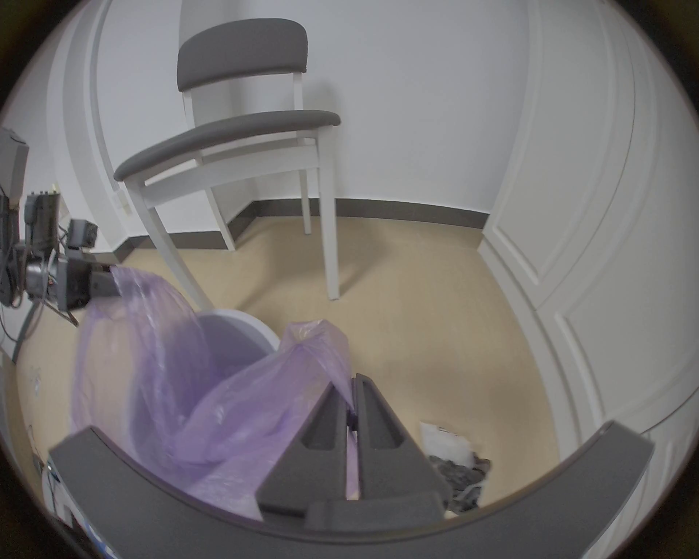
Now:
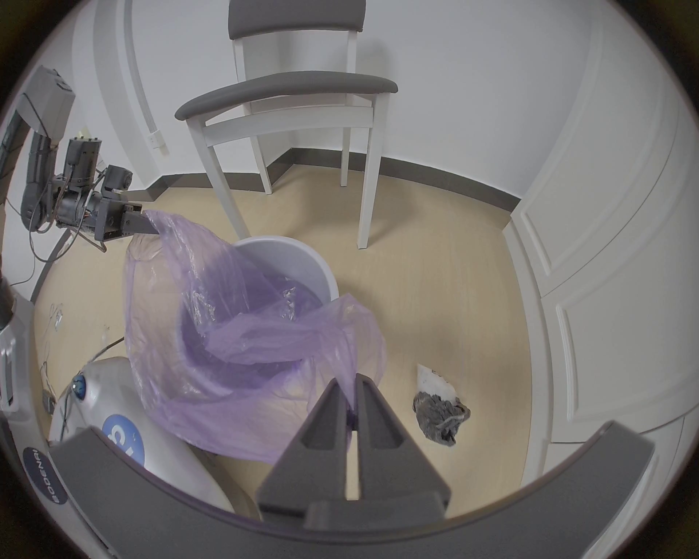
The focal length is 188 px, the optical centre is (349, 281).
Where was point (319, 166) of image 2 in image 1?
[282, 216]
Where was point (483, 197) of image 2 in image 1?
[451, 220]
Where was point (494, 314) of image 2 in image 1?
[492, 340]
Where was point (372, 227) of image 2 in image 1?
[341, 274]
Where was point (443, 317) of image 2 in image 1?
[437, 359]
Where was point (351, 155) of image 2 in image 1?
[310, 201]
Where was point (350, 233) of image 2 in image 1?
[319, 284]
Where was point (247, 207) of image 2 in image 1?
[208, 270]
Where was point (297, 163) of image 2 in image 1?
[260, 216]
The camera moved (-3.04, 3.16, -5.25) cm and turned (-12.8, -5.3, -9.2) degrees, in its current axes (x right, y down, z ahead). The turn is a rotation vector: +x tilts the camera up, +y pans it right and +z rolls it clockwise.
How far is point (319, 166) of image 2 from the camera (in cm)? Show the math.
Same point in image 1: (282, 216)
Lens distortion: too large to triangulate
Depth ≈ 86.3 cm
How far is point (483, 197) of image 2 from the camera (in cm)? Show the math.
Same point in image 1: (451, 220)
Lens distortion: too large to triangulate
Depth ≈ 76.3 cm
